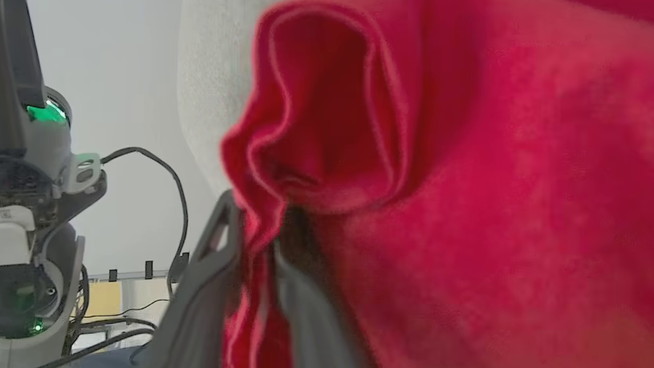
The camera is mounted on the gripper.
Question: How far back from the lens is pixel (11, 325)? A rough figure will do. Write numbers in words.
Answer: Seven inches

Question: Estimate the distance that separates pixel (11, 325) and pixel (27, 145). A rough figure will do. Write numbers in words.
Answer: Four inches

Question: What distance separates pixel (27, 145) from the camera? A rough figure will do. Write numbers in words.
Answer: Five inches

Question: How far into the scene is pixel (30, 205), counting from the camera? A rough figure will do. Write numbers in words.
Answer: Five inches

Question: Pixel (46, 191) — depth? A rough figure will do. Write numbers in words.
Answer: Six inches

